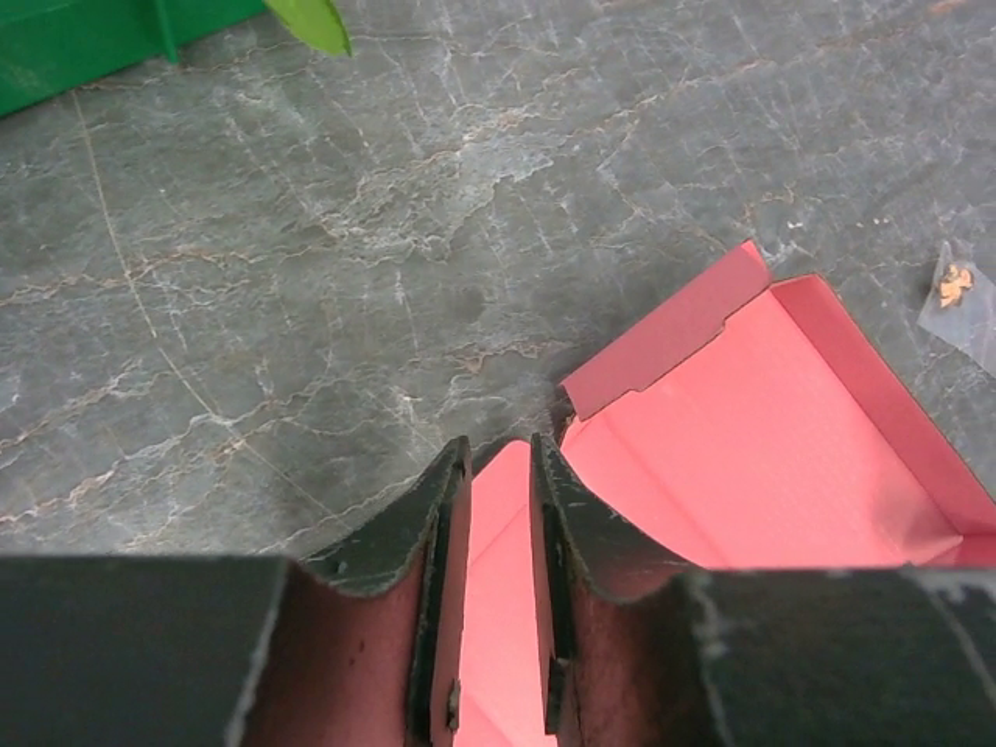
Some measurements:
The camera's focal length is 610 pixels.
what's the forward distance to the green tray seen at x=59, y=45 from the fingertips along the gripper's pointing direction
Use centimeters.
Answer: around 9.5 centimeters
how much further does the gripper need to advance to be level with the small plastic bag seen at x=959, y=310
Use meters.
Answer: around 0.154 meters
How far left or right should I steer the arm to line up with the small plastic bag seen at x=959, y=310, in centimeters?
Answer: 24.7 centimeters to the right
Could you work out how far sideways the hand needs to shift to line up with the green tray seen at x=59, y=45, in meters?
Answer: 0.119 meters to the left
